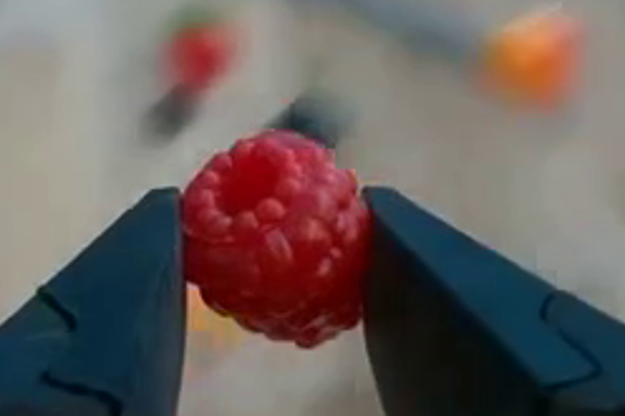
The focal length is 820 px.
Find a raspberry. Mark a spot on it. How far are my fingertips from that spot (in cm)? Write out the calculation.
Where the fingertips would meet: pixel (287, 236), depth ≈ 10.9 cm
Raspberry: pixel (273, 233), depth ≈ 9.5 cm
Ahead = object depth - fingertip depth = 9.5 - 10.9 = -1.4 cm
Right of the fingertips ≈ -0.3 cm
Down from the fingertips ≈ -0.3 cm
Distance = √(ahead² + right² + down²) = √((-1.4)² + (-0.3)² + (-0.3)²) = 1.5 cm
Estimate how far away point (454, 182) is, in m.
0.313
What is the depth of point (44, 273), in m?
0.294
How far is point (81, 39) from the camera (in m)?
0.334
